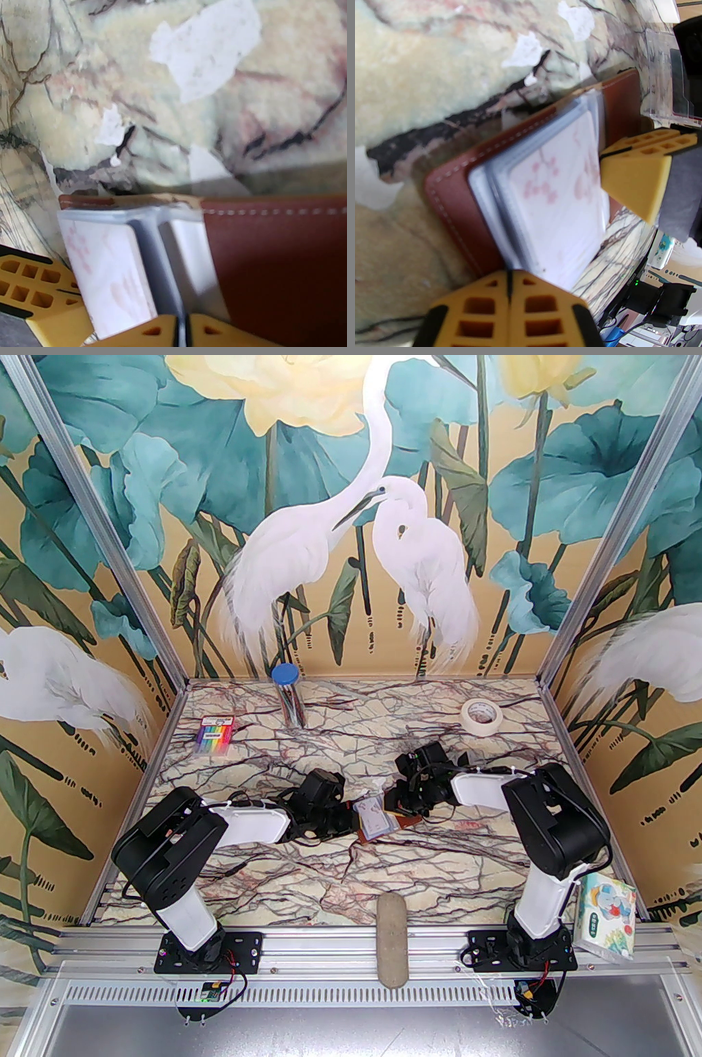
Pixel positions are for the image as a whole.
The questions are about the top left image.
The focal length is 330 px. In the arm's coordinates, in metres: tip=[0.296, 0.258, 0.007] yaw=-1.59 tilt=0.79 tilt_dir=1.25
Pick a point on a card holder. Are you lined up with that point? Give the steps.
Card holder: pixel (331, 276)
Spot straight below the gripper: (192, 300)
Error right in the image ~ 0.039 m
Error up in the image ~ 0.031 m
Image right, in the arm's axes = (cos(yaw), sin(yaw)) = (cos(-1.59), sin(-1.59)) = (-0.019, -1.000)
Image up, in the arm's axes = (-sin(yaw), cos(yaw)) = (1.000, -0.019)
Move = error right * image right + error up * image up = 0.039 * (-0.019, -1.000) + 0.031 * (1.000, -0.019) = (0.030, -0.040) m
Target = tip + move = (0.296, 0.258) + (0.030, -0.040) = (0.326, 0.218) m
Length of the move = sqrt(0.030**2 + (-0.040)**2) = 0.050 m
Lined up (within 0.02 m)? 0.050 >= 0.02, so no
